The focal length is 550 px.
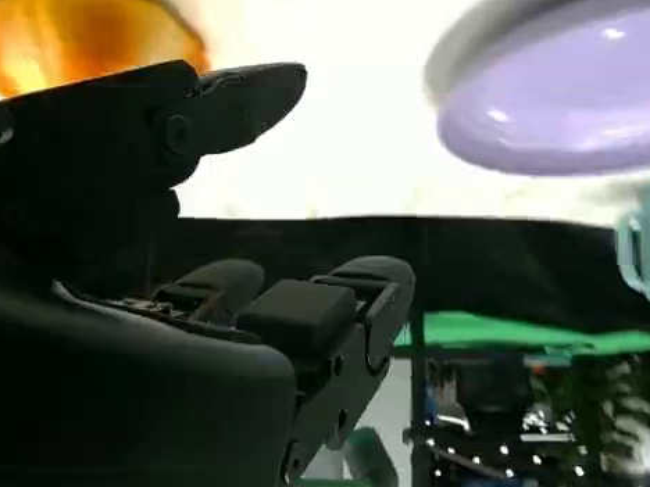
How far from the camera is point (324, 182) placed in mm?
451

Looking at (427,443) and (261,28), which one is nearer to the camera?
(261,28)

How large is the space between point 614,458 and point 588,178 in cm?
470.0

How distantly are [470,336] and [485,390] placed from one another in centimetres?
255.6

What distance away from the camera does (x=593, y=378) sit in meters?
4.45

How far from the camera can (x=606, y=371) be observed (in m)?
4.43

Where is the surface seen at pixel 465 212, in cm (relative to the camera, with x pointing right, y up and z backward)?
(13.9, 3.1, -54.3)

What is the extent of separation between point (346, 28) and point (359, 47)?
0.02 metres

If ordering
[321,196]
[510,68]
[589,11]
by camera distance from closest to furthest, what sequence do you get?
1. [589,11]
2. [510,68]
3. [321,196]

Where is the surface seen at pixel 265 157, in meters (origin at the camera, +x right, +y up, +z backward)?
(-0.044, 0.064, -0.399)

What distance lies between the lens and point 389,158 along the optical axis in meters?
0.40

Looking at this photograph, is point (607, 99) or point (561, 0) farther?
point (607, 99)

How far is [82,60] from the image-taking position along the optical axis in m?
0.21

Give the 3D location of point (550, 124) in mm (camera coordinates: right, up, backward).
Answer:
(137, 73, -333)

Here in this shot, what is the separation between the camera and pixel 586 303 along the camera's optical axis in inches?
37.36

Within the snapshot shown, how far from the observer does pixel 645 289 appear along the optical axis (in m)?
0.47

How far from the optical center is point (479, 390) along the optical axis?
3.38 metres

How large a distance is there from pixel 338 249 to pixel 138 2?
0.67 m

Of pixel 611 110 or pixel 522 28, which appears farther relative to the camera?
pixel 611 110

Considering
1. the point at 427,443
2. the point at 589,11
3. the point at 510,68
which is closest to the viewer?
the point at 589,11

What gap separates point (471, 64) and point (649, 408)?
16.182 feet

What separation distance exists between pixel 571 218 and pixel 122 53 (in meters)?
0.50

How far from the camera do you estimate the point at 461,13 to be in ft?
0.77
